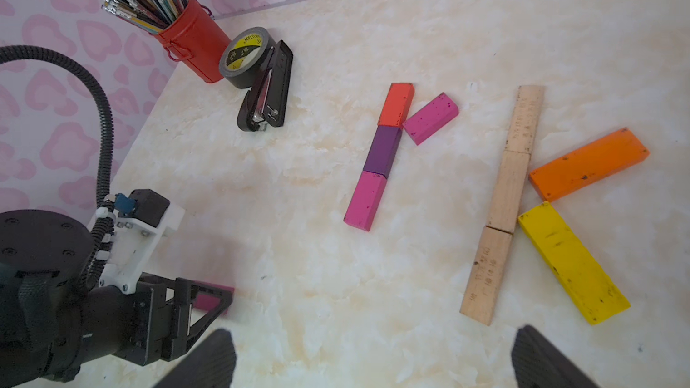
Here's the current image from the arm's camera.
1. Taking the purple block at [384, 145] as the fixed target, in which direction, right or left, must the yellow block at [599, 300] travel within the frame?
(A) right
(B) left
B
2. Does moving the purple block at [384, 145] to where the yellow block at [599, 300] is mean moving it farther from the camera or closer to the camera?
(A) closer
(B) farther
A
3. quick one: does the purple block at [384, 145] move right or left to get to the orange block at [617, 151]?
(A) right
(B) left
A
